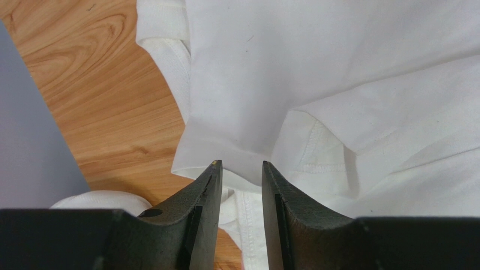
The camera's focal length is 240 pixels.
the white cloth at (325, 86) lateral side relative to the gripper	right
tool tip to the white cloth at (325, 86) along axis	4.8 centimeters
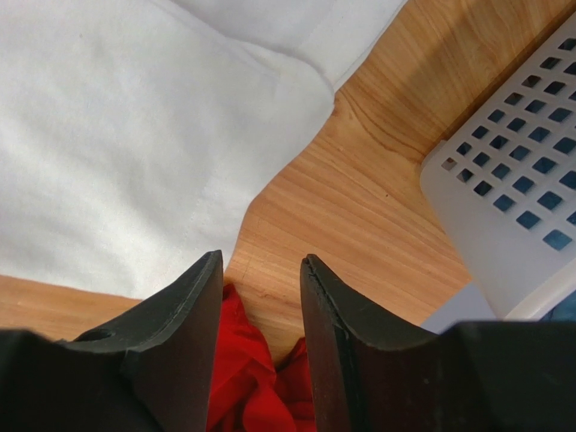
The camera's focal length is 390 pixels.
the basket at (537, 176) lateral side relative to the gripper	right
tool tip to the white cloth at (95, 126) along axis	3.4 centimeters
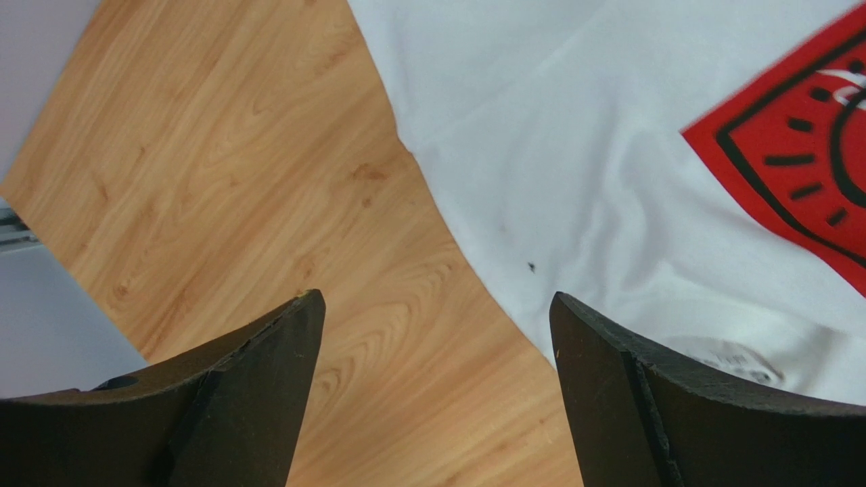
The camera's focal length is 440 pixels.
the white cloth at (549, 90) lateral side relative to the gripper	right
tool tip to the white cloth at (549, 90) along axis	16.0 centimeters
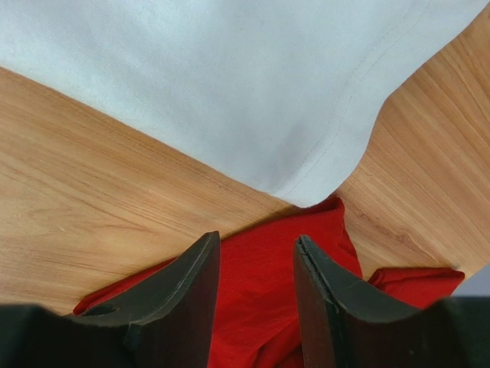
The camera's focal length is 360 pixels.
tool tip to the white cloth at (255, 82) along axis	4.5 centimeters
